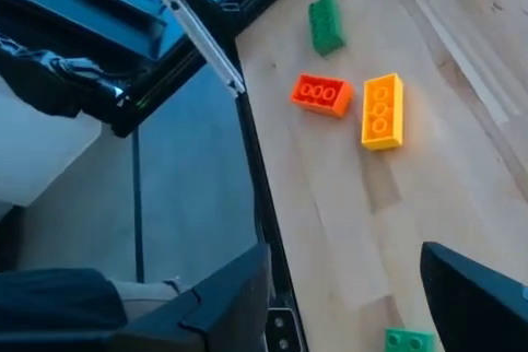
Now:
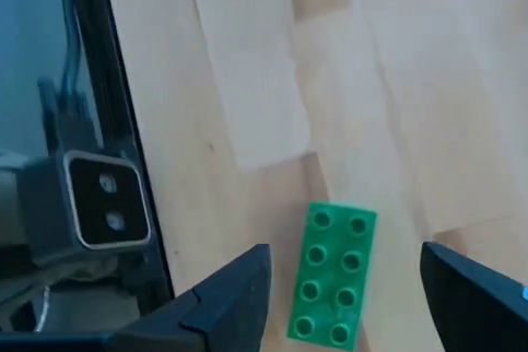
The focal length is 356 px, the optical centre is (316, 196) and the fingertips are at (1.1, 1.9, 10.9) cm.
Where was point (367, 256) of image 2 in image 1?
out of view
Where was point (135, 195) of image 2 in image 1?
[292, 326]
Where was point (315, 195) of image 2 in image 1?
[395, 322]
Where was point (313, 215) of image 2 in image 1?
[388, 337]
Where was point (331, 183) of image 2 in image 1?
[403, 314]
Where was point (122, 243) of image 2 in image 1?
out of view
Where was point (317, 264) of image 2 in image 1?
out of view
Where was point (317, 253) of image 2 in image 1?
out of view
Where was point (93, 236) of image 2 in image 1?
out of view
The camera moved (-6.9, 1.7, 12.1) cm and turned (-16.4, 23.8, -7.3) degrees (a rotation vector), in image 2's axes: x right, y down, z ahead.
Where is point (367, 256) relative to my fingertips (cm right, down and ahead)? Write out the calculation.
Match in image 1: out of view, so can't triangulate
Estimated depth ≈ 15.8 cm
Right of the camera = (x - centre x) * depth / focal length = (367 - 316) * 15.8 / 356 = 2.3 cm
Down from the camera = (y - centre y) * depth / focal length = (256 - 196) * 15.8 / 356 = 2.7 cm
From the fingertips = (right, down, depth) - fingertips = (2.3, 2.7, 15.8) - (1.1, 1.9, 10.9) = (1.2, 0.8, 4.9) cm
Between the fingers? no
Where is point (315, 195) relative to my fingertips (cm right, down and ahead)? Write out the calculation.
Match in image 1: (395, 322)
Lens distortion: small
With the camera's turn undone = (395, 322) rotated by (16.4, -23.8, 7.3) degrees = (235, 213)
Parallax in x = 235 - 315 = -80 px
Pixels from centre = 235 - 316 = -81 px
Depth = (focal length * move right - pixels from centre * move ahead) / parallax = (356 * (-6.9) - (-81) * 12.1) / (-80) = (-2456.4 - (-980.1)) / (-80) = -1476.3 / (-80) = 18.5 cm
Right of the camera = (x - centre x) * depth / focal length = (315 - 316) * 18.5 / 356 = -0.1 cm
Down from the camera = (y - centre y) * depth / focal length = (195 - 196) * 18.5 / 356 = -0.1 cm
From the fingertips = (right, down, depth) - fingertips = (-0.1, -0.1, 18.5) - (1.1, 1.9, 10.9) = (-1.2, -2.0, 7.6) cm
Between the fingers? no
